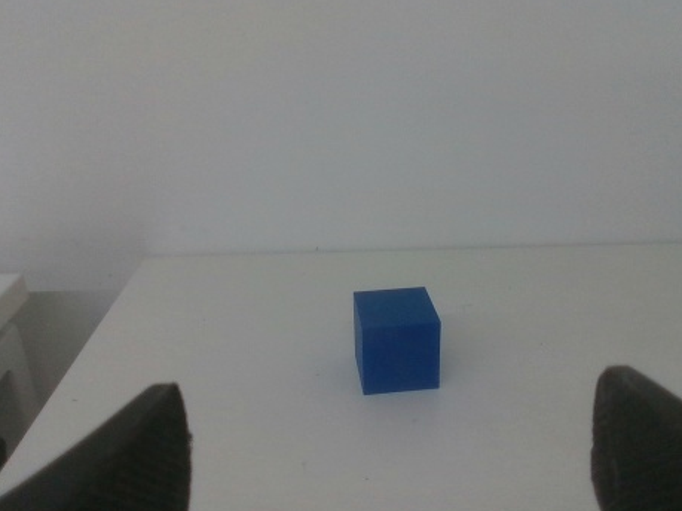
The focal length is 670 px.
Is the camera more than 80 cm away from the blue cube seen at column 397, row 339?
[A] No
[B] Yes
A
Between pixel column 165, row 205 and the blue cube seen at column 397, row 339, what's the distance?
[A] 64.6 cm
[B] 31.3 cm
B
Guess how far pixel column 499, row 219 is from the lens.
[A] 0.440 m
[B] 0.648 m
B
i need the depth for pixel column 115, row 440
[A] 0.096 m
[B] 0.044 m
A
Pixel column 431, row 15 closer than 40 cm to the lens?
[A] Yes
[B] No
B
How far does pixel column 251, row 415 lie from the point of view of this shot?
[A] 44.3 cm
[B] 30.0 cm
A
